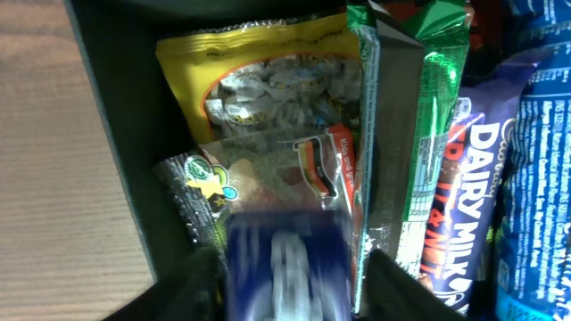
lateral and vertical end effector move to the purple packet at (488, 101) (metres; count right and down as positive): [0.069, -0.048]
the green packet at (413, 53) left or right of hand: right
finger-to-blue packet at (288, 246) gap (metres): 0.006
the green packet at (413, 53) along-axis offset from the gripper tips (metres): 0.014
the purple packet at (488, 101) depth value (metres): 0.097
